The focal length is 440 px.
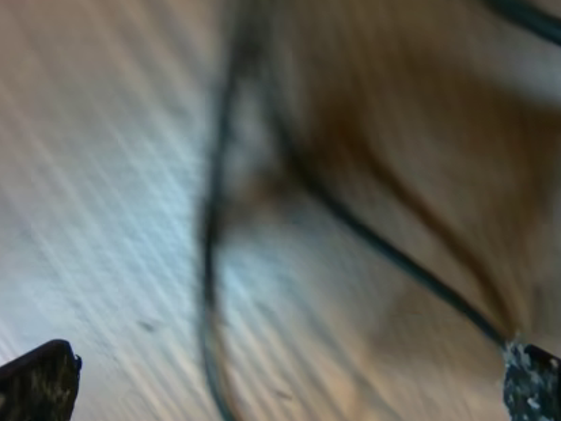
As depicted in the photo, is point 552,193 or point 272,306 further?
point 272,306

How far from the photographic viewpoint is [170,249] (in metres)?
0.123

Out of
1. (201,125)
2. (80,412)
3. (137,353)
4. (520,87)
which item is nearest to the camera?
(520,87)

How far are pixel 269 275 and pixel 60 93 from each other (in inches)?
2.82

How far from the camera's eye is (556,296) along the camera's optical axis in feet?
0.322

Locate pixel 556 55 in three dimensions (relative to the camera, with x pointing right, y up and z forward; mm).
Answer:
(52, 29, 81)

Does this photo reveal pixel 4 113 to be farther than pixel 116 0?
Yes

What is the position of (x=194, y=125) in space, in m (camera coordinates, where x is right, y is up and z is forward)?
(-0.021, 0.021, 0.107)

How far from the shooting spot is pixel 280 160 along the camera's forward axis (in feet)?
0.343

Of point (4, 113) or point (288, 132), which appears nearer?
point (288, 132)

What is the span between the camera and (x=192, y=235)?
0.393 feet

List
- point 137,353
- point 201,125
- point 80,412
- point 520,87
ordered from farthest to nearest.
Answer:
point 80,412 → point 137,353 → point 201,125 → point 520,87

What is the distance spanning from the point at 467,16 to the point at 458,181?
33 millimetres

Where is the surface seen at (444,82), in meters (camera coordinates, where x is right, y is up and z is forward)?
(0.033, 0.026, 0.088)

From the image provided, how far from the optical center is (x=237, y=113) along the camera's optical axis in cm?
10.3

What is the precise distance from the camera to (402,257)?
0.105 m

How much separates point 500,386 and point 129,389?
11.6cm

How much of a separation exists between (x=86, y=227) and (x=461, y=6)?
0.363ft

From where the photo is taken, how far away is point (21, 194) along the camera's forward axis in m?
0.132

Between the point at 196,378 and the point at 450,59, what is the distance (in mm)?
116

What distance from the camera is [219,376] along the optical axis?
0.137 meters

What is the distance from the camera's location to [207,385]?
0.140m
